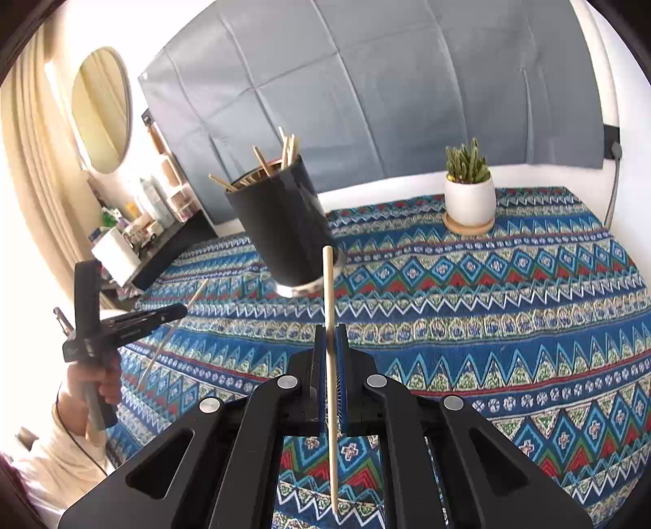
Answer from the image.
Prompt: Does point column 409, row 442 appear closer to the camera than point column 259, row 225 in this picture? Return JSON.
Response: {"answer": true}

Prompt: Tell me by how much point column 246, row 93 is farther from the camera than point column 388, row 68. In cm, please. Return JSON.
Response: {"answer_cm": 10.2}

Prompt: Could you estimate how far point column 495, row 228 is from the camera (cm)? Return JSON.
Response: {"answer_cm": 29.6}

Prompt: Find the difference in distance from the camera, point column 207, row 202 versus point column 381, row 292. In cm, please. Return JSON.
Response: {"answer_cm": 43.8}

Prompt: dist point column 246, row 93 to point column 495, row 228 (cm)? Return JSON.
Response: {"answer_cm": 57.5}

